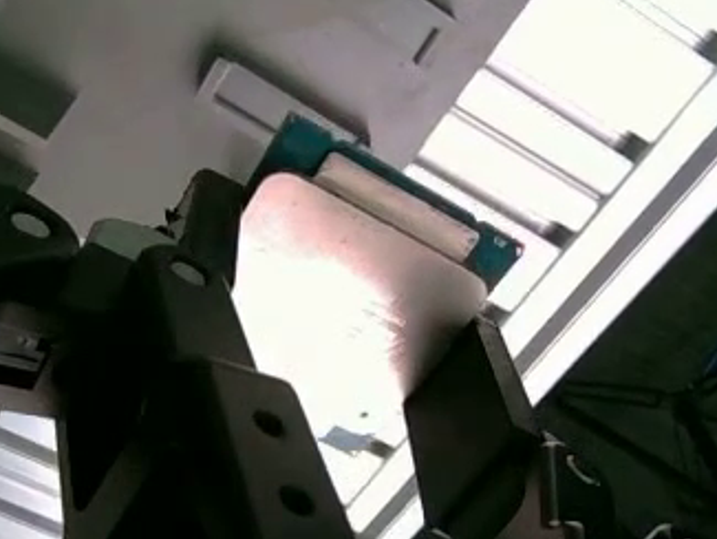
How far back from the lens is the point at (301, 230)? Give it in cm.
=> 13.9
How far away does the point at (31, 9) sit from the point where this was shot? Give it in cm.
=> 27.6
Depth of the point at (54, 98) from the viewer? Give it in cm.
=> 28.4
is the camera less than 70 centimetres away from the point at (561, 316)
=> yes
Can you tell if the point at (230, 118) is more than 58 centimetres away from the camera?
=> no
